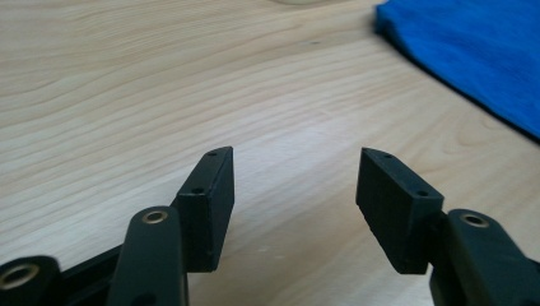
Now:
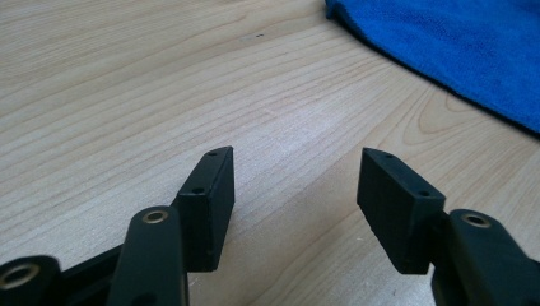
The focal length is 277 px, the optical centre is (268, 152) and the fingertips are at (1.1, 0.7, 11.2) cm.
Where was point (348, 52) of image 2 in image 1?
[394, 66]
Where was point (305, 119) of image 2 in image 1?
[355, 121]
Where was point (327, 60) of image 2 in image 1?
[375, 71]
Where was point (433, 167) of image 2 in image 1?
[469, 177]
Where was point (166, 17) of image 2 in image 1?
[232, 18]
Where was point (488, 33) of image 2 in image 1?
[524, 60]
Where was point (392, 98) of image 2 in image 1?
[434, 111]
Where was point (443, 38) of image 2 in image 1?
[482, 61]
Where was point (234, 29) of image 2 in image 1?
[292, 36]
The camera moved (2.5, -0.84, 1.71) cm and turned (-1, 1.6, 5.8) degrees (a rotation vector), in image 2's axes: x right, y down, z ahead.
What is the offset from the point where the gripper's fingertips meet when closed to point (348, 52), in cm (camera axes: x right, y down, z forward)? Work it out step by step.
Match in image 1: (394, 66)
Lens distortion: small
With the camera's turn undone = (394, 66) rotated by (1, -1.6, -5.8) degrees = (376, 50)
Parallax in x = 376 - 348 = 28 px
Pixels from centre = 376 - 268 = 108 px
Depth = (focal length · move right - pixels from centre · move ahead) / parallax = (277 · 2.5 - 108 · 1.71) / 28 = (692.5 - 184.68) / 28 = 507.82 / 28 = 18.1 cm
Right of the camera = (x - centre x) · depth / focal length = (348 - 268) · 18.1 / 277 = 5.2 cm
Down from the camera = (y - centre y) · depth / focal length = (52 - 152) · 18.1 / 277 = -6.5 cm
Offset = (right, down, depth) - fingertips = (5.2, -6.5, 18.1) - (1.1, 0.7, 11.2) = (4.1, -7.2, 6.9) cm
Would the fingertips close on that exact spot? no
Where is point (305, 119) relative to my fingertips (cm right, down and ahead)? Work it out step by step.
Match in image 1: (355, 121)
Lens distortion: small
With the camera's turn undone = (355, 121) rotated by (1, -1.6, -5.8) degrees = (343, 108)
Parallax in x = 343 - 305 = 38 px
Pixels from centre = 343 - 268 = 75 px
Depth = (focal length · move right - pixels from centre · move ahead) / parallax = (277 · 2.5 - 75 · 1.71) / 38 = (692.5 - 128.25) / 38 = 564.25 / 38 = 14.8 cm
Right of the camera = (x - centre x) · depth / focal length = (305 - 268) · 14.8 / 277 = 2.0 cm
Down from the camera = (y - centre y) · depth / focal length = (119 - 152) · 14.8 / 277 = -1.8 cm
Offset = (right, down, depth) - fingertips = (2.0, -1.8, 14.8) - (1.1, 0.7, 11.2) = (0.9, -2.5, 3.6) cm
Would the fingertips close on that exact spot? no
